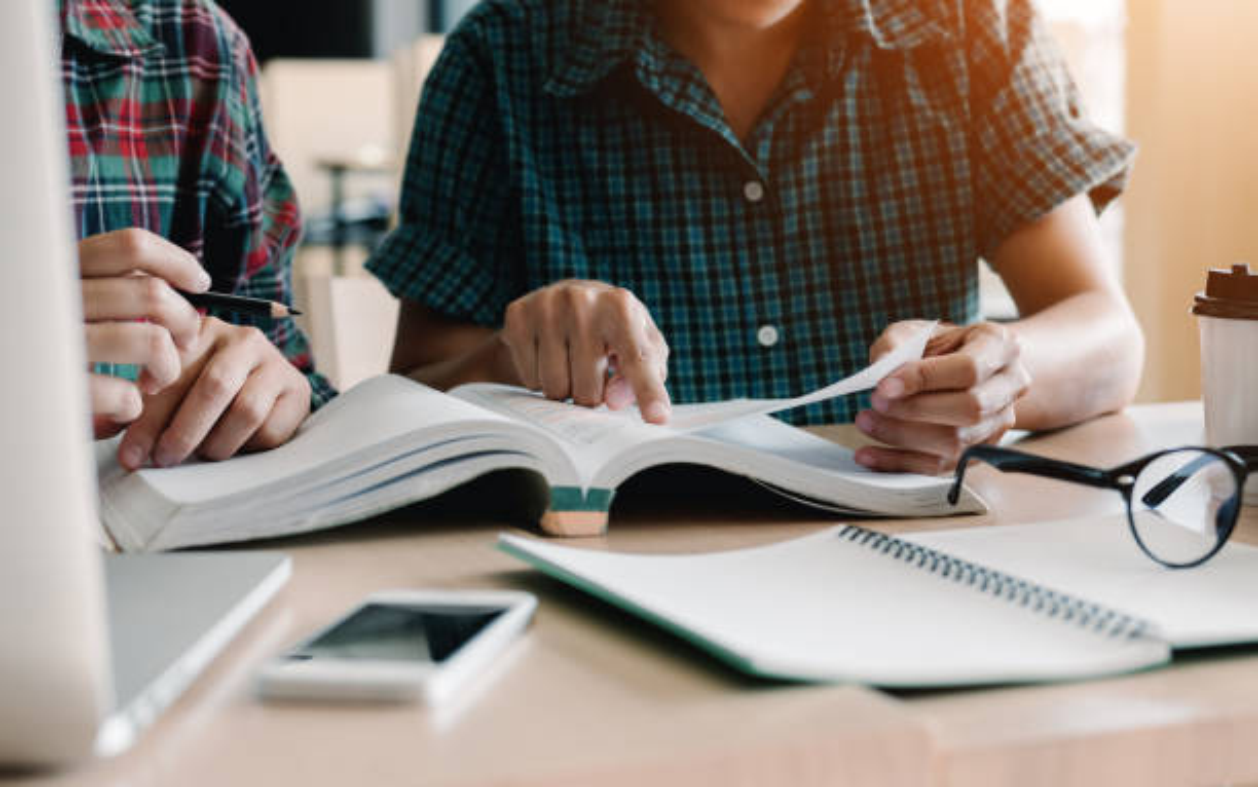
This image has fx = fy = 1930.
Input: Distance between the open book located at (492, 436) and the smartphone located at (401, 648) please
A) 210mm
B) 327mm
Output: A)
Input: Sanity check: how long is the open book located at (492, 436) really?
A) 183mm
B) 84mm
C) 397mm
D) 862mm
Output: C)
Input: Work out whether the eyeglasses located at (1154, 492) or the smartphone located at (401, 648) is the more distant one.
A) the smartphone
B) the eyeglasses
Output: B)
